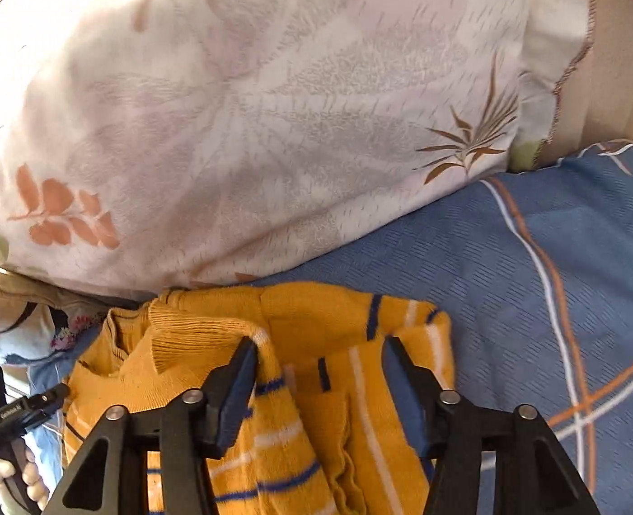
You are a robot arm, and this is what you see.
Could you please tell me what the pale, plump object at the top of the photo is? A pillow
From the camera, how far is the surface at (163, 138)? 11.2 centimetres
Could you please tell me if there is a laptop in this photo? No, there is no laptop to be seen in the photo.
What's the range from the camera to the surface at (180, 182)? 13.8 centimetres
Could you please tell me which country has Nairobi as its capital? Kenya
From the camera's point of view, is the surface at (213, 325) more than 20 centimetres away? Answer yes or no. No
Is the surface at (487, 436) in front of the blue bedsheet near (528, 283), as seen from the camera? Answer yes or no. Yes
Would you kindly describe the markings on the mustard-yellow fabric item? It has dark blue and pale stripes.
